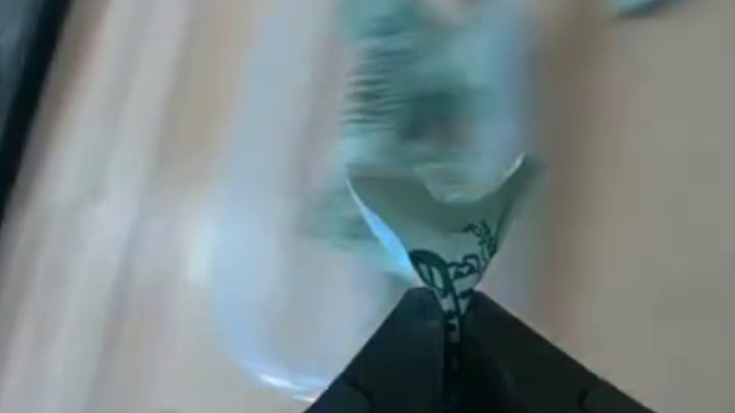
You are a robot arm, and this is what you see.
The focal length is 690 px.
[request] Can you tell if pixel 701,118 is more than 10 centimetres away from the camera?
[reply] Yep.
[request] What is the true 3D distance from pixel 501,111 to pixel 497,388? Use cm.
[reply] 15.7 centimetres.
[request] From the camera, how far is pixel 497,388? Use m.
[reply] 0.076 metres.
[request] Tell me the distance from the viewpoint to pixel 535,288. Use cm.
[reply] 20.5 centimetres.
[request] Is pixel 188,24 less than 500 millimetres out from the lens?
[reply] Yep.
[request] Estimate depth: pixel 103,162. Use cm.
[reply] 36.8 centimetres.
